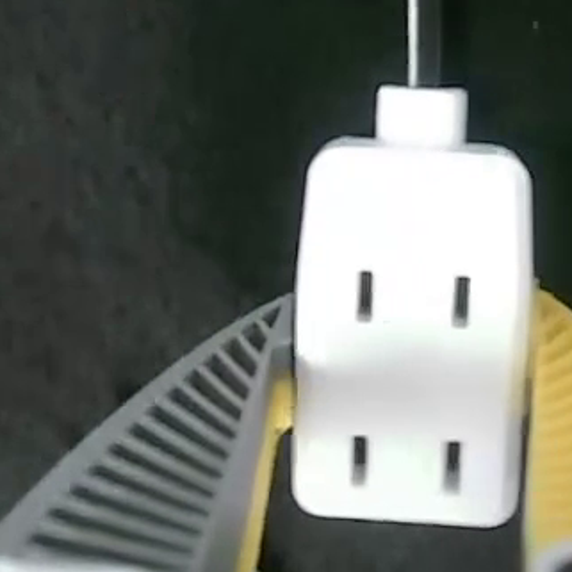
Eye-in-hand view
<question>Tell me if the white connector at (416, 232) is up or down from the black cloth at (136, 2) in this photo.</question>
<answer>down</answer>
<question>Fingers open to 7 cm. Is the white connector too wide for them? Yes or no?</question>
<answer>no</answer>
<question>State whether the black cloth at (136, 2) lies to the right or left of the white connector as seen in the image.</question>
<answer>left</answer>
